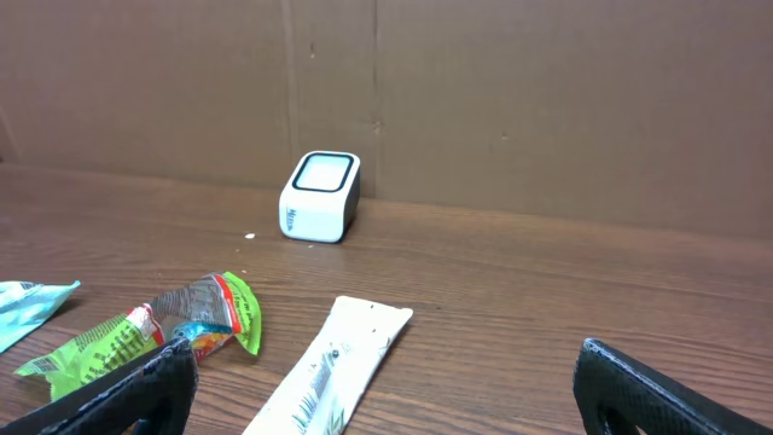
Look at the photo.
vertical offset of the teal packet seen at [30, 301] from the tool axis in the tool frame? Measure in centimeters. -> It's 15.2 centimeters down in the gripper's frame.
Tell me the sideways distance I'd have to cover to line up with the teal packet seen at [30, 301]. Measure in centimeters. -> Looks like 33.0 centimeters left.
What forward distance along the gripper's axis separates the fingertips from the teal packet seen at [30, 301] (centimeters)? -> Roughly 22.2 centimeters ahead of the tips.
